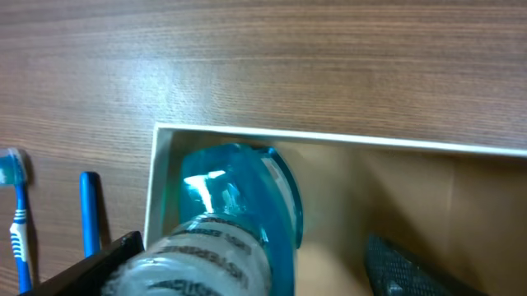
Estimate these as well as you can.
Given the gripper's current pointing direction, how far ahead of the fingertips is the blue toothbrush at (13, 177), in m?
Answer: The blue toothbrush at (13, 177) is 0.148m ahead.
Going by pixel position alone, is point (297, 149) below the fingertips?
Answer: No.
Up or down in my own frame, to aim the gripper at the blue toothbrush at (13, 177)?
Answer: Move down.
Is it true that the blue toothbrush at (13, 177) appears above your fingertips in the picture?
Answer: Yes.
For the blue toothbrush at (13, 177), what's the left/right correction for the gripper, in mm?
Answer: It's 241mm left.
